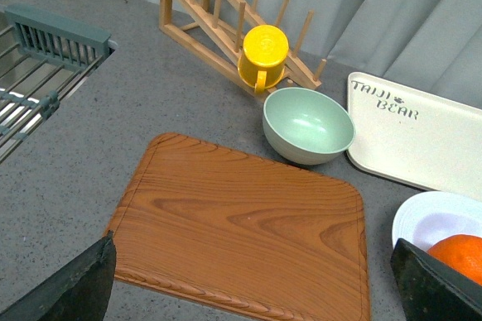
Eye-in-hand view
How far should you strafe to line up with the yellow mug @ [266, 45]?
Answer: Right: 56 mm.
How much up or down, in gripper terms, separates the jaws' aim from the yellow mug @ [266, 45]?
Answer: Up: 9 mm.
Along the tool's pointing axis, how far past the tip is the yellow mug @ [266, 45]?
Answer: 439 mm.
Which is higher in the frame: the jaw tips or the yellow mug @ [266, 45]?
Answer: The yellow mug @ [266, 45].
